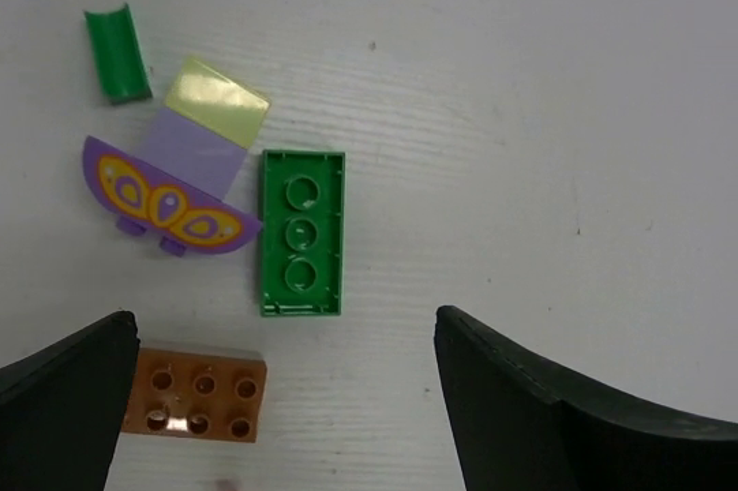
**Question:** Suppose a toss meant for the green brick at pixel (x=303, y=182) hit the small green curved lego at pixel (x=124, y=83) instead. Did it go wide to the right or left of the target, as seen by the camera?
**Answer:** Left.

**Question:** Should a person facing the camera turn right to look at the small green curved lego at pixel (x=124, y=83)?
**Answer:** Yes.

